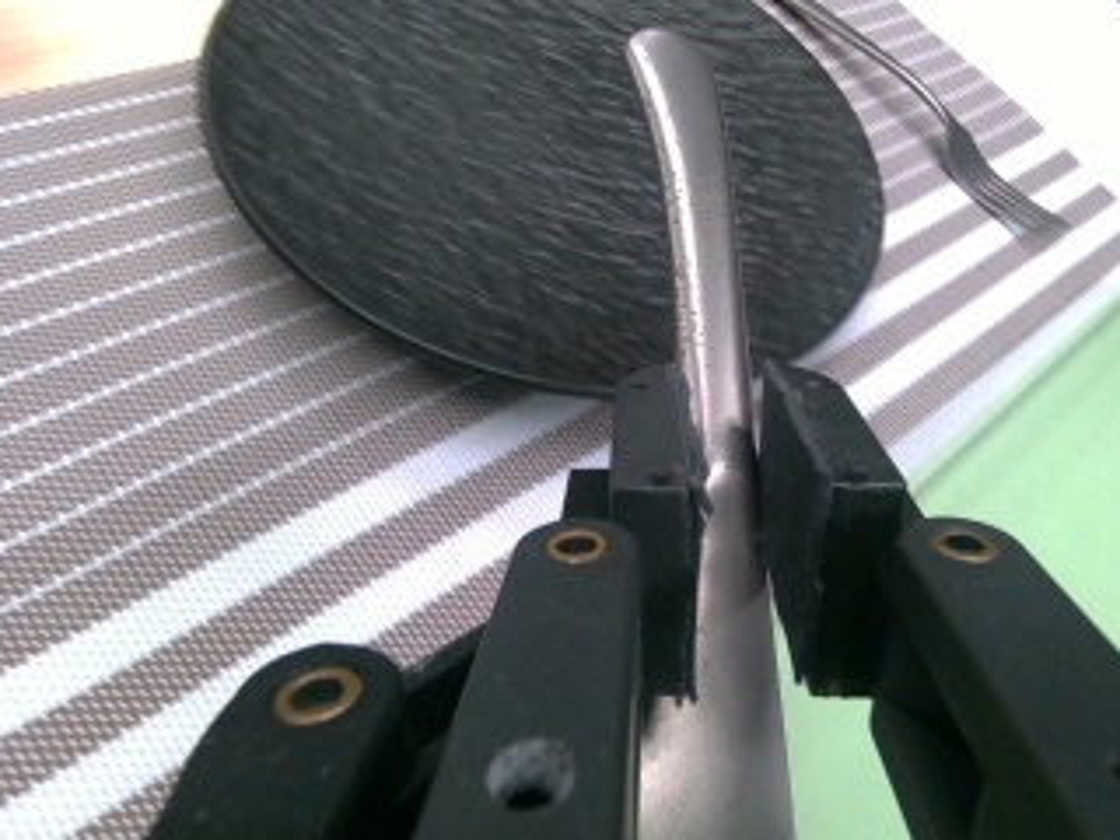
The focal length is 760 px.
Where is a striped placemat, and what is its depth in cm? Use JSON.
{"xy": [218, 488], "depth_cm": 17.3}
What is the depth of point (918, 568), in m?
0.070
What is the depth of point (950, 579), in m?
0.068
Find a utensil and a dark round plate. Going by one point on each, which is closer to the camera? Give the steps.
Utensil: at (992, 190), depth ≈ 31.5 cm
Dark round plate: at (428, 145), depth ≈ 22.8 cm
Depths: 22.8 < 31.5
Closer: dark round plate
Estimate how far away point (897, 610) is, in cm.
7.4
